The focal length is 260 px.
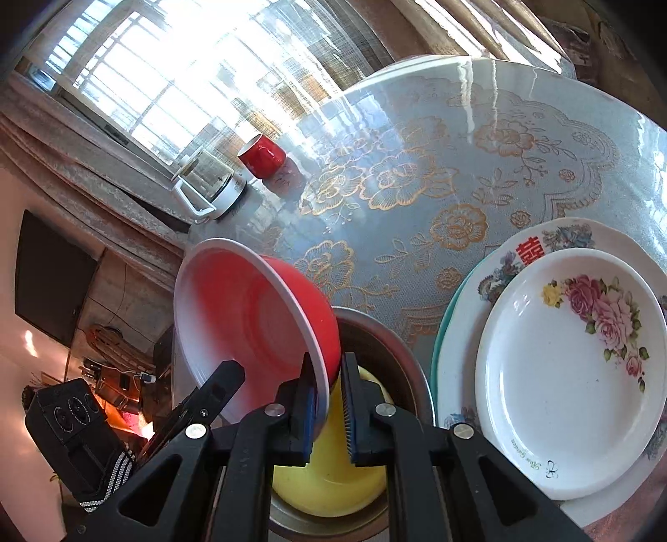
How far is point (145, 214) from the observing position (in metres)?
0.784

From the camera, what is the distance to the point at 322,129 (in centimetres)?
52.1

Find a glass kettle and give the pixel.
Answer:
(209, 184)

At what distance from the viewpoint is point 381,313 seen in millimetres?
225

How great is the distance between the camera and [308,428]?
73mm

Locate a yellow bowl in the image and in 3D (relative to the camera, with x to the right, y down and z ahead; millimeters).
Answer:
(329, 471), at (1, 146, 170)

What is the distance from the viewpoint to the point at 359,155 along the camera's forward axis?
1.223 ft

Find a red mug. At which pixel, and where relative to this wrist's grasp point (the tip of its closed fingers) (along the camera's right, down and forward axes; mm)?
[263, 156], offset (-141, -326, 359)

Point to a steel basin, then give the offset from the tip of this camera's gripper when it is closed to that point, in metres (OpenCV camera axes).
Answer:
(400, 355), offset (0.041, 0.001, 0.013)

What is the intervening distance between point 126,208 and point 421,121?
3.312 feet

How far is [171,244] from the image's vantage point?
98.6cm

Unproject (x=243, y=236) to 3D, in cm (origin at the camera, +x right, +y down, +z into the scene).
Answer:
(-15.9, -10.3, 45.8)

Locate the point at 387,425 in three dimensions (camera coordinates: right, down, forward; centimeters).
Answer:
(1.8, 4.1, 7.0)

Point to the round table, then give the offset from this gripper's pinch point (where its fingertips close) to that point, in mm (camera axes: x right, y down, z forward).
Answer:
(459,146), offset (168, -223, 131)

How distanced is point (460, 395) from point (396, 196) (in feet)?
0.761

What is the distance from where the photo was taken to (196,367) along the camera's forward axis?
151mm

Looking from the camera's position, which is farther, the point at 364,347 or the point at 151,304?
the point at 151,304

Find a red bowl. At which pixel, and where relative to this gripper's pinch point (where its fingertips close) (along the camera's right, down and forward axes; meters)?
[250, 321], offset (-0.053, -0.016, 0.036)

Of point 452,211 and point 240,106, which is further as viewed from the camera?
point 240,106

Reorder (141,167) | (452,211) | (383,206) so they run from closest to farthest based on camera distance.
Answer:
(452,211)
(383,206)
(141,167)

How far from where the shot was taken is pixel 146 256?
3.227ft

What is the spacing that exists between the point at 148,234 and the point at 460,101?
118.2 centimetres
